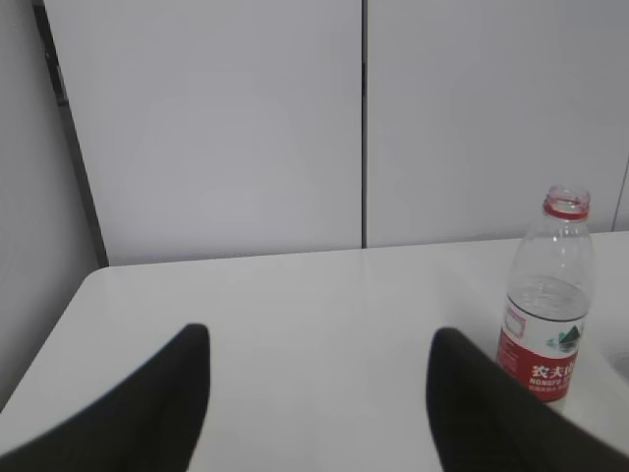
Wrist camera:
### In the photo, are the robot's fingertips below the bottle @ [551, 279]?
Yes.

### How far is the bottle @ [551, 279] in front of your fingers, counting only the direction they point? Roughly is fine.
Approx. 23 cm.

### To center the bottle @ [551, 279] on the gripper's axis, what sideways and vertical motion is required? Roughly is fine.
Shift 18 cm right and 10 cm down.

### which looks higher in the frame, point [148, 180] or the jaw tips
In the frame, point [148, 180] appears higher than the jaw tips.

